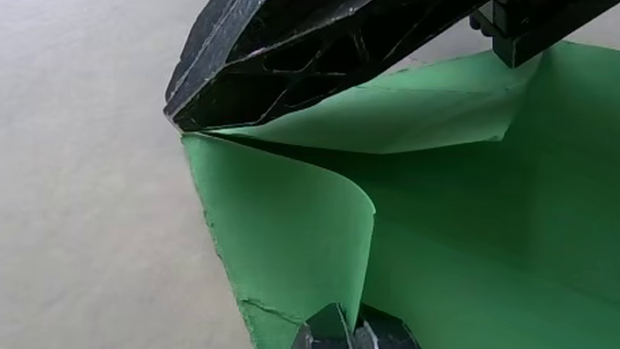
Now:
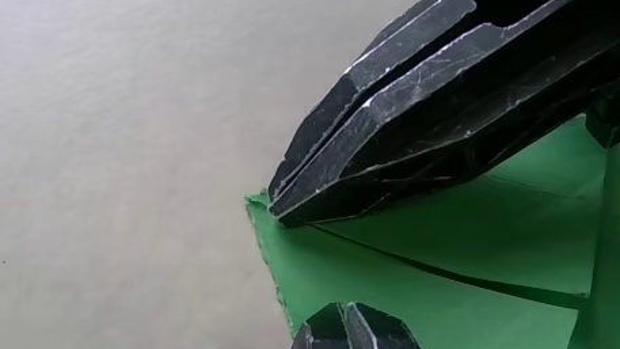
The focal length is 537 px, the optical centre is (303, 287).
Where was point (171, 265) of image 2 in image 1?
[112, 195]
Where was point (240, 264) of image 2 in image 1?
[175, 193]
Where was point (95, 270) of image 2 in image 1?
[42, 201]
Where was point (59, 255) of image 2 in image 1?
[10, 189]
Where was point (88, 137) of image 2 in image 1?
[42, 88]
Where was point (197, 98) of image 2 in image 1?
[144, 52]
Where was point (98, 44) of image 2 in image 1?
[54, 7]
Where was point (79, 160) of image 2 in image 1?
[32, 108]
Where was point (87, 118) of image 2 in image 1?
[41, 72]
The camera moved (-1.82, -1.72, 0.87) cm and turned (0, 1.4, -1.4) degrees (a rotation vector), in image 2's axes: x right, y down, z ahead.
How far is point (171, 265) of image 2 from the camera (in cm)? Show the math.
Match in image 1: (112, 195)
Lens distortion: small
Corrected for the turn = (112, 195) rotated by (0, -1.4, 1.4) degrees = (99, 189)
Shift in y = 189 - 265 = -76 px
Pixels from centre = 189 - 287 = -98 px
Depth = (focal length * move down - pixels from centre * move ahead) / shift = (537 * (-1.72) - (-98) * 0.87) / (-76) = (-923.64 - (-85.26)) / (-76) = -838.38 / (-76) = 11.0 cm
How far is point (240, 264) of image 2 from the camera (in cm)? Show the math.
Match in image 1: (175, 193)
Lens distortion: small
Corrected for the turn = (175, 193) rotated by (0, -1.4, 1.4) degrees = (163, 189)
Shift in x = 163 - 240 = -77 px
Pixels from centre = 163 - 303 = -140 px
Depth = (focal length * move right - pixels from centre * move ahead) / shift = (537 * (-1.82) - (-140) * 0.87) / (-77) = (-977.34 - (-121.8)) / (-77) = -855.54 / (-77) = 11.1 cm
